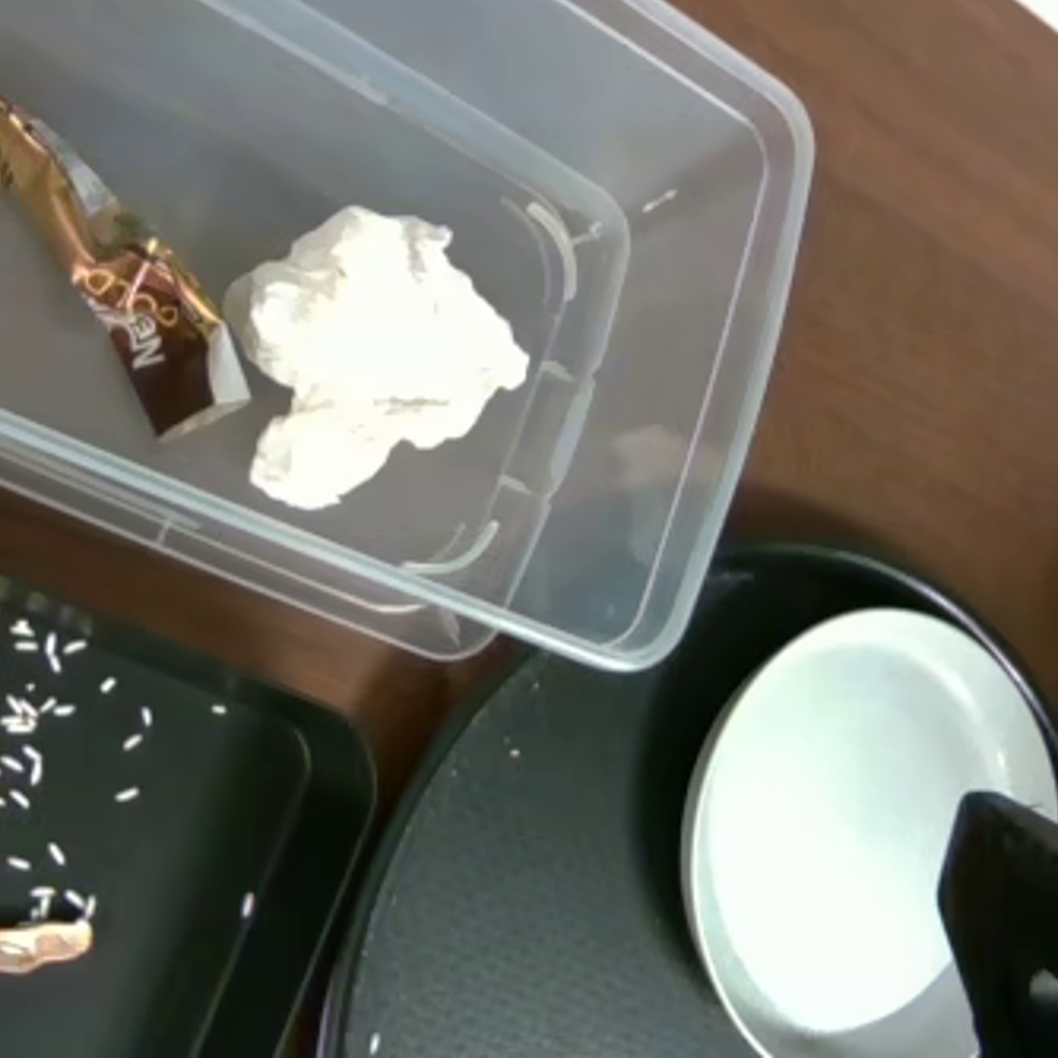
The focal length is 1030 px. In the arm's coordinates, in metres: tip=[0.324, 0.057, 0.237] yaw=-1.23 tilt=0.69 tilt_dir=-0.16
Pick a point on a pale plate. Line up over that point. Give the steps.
Pale plate: at (875, 723)
Spot straight below the gripper: (155, 691)
Error right in the image ~ 0.290 m
Error up in the image ~ -0.016 m
Image right, in the arm's axes = (cos(yaw), sin(yaw)) = (cos(-1.23), sin(-1.23)) = (0.334, -0.942)
Image up, in the arm's axes = (-sin(yaw), cos(yaw)) = (0.942, 0.334)
Move = error right * image right + error up * image up = 0.290 * (0.334, -0.942) + (-0.016) * (0.942, 0.334) = (0.082, -0.279) m
New position = tip + move = (0.324, 0.057) + (0.082, -0.279) = (0.406, -0.222) m
Length of the move = sqrt(0.082**2 + (-0.279)**2) = 0.291 m
Lined up to begin with (within 0.02 m)? 0.291 >= 0.02, so no
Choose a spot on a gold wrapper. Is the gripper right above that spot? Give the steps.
Gold wrapper: at (156, 315)
Spot straight below the gripper: (155, 691)
Error right in the image ~ -0.008 m
Error up in the image ~ 0.112 m
Image right, in the arm's axes = (cos(yaw), sin(yaw)) = (cos(-1.23), sin(-1.23)) = (0.334, -0.942)
Image up, in the arm's axes = (-sin(yaw), cos(yaw)) = (0.942, 0.334)
Move = error right * image right + error up * image up = -0.008 * (0.334, -0.942) + 0.112 * (0.942, 0.334) = (0.103, 0.045) m
New position = tip + move = (0.324, 0.057) + (0.103, 0.045) = (0.427, 0.102) m
Length of the move = sqrt(0.103**2 + 0.045**2) = 0.112 m
Lined up (within 0.02 m)? 0.112 >= 0.02, so no
